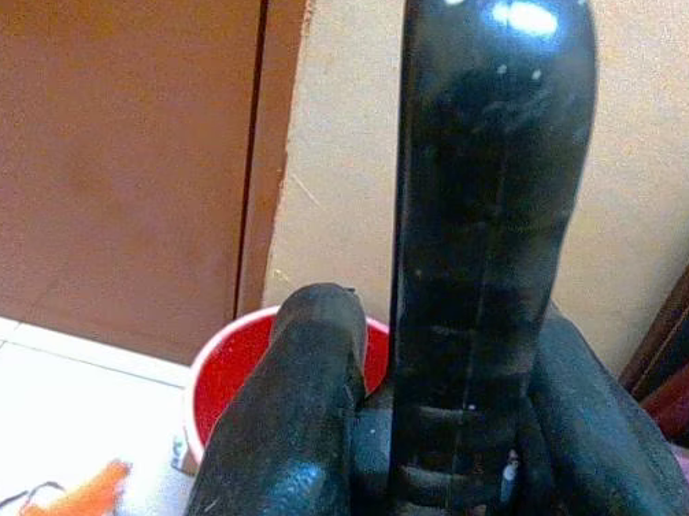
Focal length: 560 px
In the comparison between the surface at 344,0 and the surface at 215,88, the closer to the camera is the surface at 344,0.
Between the surface at 89,404 and the surface at 403,114, the greater distance from the camera belongs to the surface at 89,404.
Relative to the camera, the surface at 303,418 sits at a depth of 6 centimeters.
